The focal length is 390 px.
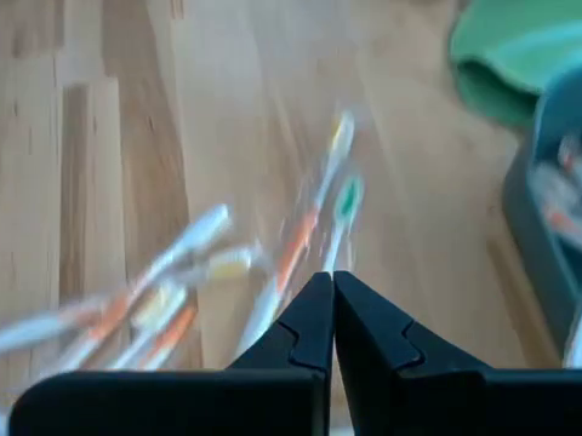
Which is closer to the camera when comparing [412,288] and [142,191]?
[412,288]

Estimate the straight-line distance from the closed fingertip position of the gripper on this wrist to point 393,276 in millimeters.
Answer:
132

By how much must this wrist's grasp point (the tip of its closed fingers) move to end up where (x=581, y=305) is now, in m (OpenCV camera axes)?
(0.116, 0.021, 0.061)

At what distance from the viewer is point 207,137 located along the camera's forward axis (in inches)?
10.79

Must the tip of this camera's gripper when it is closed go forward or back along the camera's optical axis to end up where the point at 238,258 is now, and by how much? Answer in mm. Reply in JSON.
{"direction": "forward", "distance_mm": 125}

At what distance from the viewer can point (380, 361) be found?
0.062 meters

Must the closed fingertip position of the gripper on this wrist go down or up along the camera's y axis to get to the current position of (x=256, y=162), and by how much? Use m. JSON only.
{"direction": "up", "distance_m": 0.055}

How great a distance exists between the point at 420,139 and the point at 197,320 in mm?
183

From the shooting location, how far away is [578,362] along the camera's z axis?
15.6cm

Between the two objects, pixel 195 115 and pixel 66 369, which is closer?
pixel 66 369

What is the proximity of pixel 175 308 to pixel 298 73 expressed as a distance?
184 millimetres

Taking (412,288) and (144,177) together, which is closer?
(412,288)

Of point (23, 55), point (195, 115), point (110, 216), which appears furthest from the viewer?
point (23, 55)

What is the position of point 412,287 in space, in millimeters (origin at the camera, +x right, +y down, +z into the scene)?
(71, 41, 228)

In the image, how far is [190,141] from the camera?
274 mm

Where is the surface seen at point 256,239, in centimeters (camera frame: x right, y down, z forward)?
(-2.1, 1.3, 24.2)

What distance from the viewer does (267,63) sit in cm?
29.1

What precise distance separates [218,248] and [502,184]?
0.597 ft

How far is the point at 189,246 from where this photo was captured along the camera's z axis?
229 millimetres

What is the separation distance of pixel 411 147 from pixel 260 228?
114 millimetres

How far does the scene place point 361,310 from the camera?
0.257 feet

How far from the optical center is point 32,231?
0.261 m

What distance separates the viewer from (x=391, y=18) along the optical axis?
29.6cm

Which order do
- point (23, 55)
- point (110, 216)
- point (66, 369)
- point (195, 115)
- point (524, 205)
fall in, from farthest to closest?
point (23, 55) > point (195, 115) > point (110, 216) > point (66, 369) > point (524, 205)

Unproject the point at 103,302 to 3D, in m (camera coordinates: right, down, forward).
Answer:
(-0.111, 0.050, 0.234)

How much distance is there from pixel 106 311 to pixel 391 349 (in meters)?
0.211

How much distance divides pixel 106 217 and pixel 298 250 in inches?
5.14
